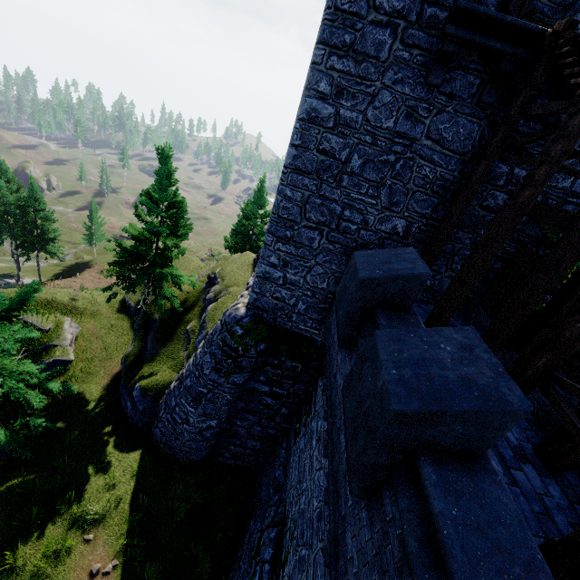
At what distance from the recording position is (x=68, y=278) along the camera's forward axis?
3938cm

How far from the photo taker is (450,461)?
3.21 metres

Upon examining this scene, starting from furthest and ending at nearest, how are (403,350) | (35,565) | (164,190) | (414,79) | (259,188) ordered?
(259,188), (164,190), (35,565), (414,79), (403,350)

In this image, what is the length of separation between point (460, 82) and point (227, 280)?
46.9 ft

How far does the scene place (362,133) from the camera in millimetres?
7586

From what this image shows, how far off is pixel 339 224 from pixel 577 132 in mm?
5193

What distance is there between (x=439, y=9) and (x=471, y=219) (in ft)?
15.9

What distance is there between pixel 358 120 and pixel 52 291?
22133 mm

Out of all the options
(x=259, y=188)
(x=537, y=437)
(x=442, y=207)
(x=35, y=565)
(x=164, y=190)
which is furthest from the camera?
(x=259, y=188)

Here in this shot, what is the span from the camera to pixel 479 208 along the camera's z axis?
7.91 meters

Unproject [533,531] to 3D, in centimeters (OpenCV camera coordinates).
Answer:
(329, 326, 392)

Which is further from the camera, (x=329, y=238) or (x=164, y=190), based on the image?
(x=164, y=190)

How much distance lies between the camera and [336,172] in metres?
8.13

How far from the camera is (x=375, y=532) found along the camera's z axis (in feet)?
11.6

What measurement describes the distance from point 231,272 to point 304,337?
30.9 feet

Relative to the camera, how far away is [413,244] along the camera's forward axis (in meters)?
8.66

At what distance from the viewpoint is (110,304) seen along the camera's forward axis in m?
21.8

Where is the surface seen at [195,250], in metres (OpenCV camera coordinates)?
(-20.24, -8.42, 61.97)

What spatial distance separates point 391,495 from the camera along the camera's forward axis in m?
3.45

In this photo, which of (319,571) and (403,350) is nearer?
(403,350)

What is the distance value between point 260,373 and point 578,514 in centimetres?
902

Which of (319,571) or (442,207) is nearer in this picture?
(319,571)

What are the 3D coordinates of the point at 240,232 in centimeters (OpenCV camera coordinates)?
(-572, -666, 3356)
